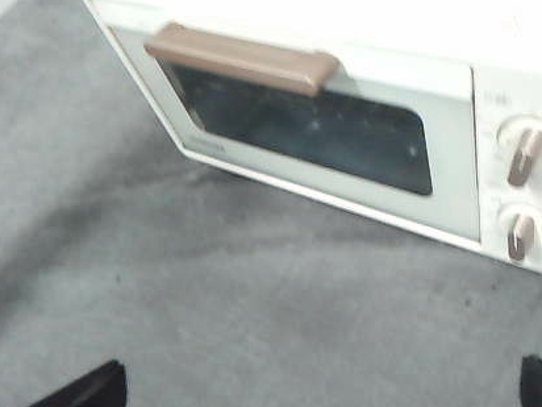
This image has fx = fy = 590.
deeper of the oven at <416, 66> and the surface at <366, 165>: the surface at <366, 165>
the surface at <384, 356> depth value: 42.5 centimeters
the surface at <36, 17> distance from viewpoint: 88.3 centimeters
distance from the surface at <36, 17> to the oven at <416, 66>: 71.8 centimeters
the surface at <101, 90> ↔ the surface at <384, 356> distance: 48.6 centimeters
measured depth of the surface at <262, 124>: 47.6 centimeters
closer to viewer the surface at <162, 90> vs the surface at <101, 90>: the surface at <162, 90>
